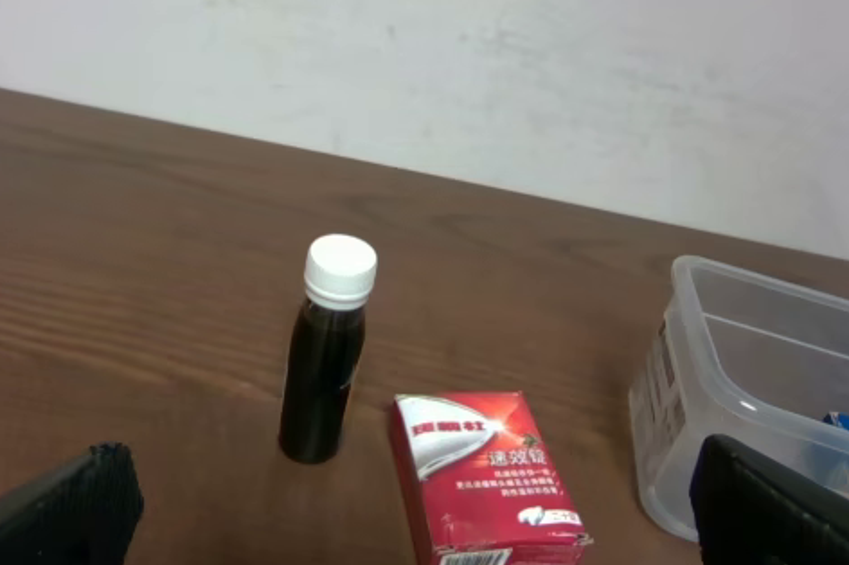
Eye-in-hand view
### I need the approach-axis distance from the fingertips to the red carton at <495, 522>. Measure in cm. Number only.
9.7

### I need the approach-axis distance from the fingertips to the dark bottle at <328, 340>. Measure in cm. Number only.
14.0

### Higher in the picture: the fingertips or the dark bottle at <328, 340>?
The dark bottle at <328, 340>.

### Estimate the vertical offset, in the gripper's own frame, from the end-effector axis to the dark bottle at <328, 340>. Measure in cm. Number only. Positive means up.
-6.9

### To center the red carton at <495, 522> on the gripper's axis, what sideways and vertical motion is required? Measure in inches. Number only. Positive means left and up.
-1.5, -5.1

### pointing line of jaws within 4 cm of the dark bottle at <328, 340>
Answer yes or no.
No.

